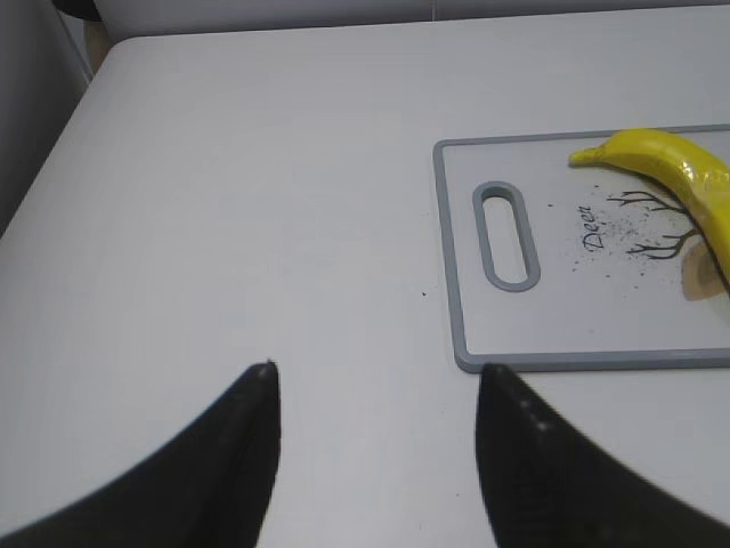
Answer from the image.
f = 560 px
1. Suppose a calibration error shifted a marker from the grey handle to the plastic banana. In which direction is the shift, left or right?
Right.
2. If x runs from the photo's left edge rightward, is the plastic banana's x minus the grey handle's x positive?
Yes.
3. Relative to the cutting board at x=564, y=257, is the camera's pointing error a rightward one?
No.
